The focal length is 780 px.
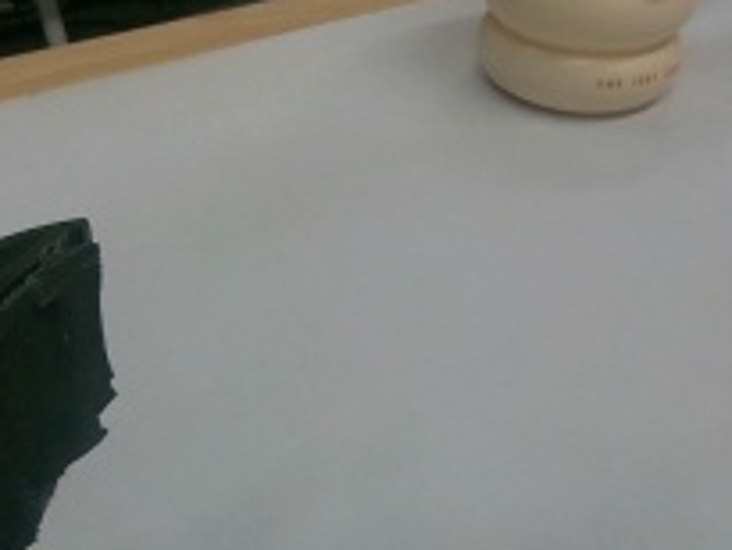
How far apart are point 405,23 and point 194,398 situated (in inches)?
11.42

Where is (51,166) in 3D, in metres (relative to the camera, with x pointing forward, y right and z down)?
(0.341, -0.136, -0.048)

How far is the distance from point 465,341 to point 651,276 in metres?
0.077

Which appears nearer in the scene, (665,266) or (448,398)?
(448,398)

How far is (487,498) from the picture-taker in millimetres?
213

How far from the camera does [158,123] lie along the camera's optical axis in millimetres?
369

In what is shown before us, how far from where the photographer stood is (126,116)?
1.224ft

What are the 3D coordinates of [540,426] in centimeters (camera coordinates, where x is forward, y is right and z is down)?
(23.0, 5.2, 4.5)

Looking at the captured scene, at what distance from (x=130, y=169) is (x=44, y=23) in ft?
4.810

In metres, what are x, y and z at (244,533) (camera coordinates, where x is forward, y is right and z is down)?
(0.208, -0.031, 0.067)

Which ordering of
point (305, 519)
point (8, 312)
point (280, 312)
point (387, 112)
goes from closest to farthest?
point (8, 312) < point (305, 519) < point (280, 312) < point (387, 112)

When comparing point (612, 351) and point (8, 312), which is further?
point (612, 351)

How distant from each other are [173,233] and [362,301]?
8.3cm

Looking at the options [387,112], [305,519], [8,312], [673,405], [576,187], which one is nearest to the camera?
[8,312]

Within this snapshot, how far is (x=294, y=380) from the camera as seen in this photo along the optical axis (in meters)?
0.246

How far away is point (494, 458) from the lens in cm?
22.2

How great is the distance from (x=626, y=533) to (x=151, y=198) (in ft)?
0.720

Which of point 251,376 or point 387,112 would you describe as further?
point 387,112

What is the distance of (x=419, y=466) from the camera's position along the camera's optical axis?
22.1 cm

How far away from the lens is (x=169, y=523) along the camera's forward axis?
211 mm

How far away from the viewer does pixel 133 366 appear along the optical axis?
25.2cm

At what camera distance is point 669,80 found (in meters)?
0.365

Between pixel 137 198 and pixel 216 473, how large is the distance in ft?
0.466
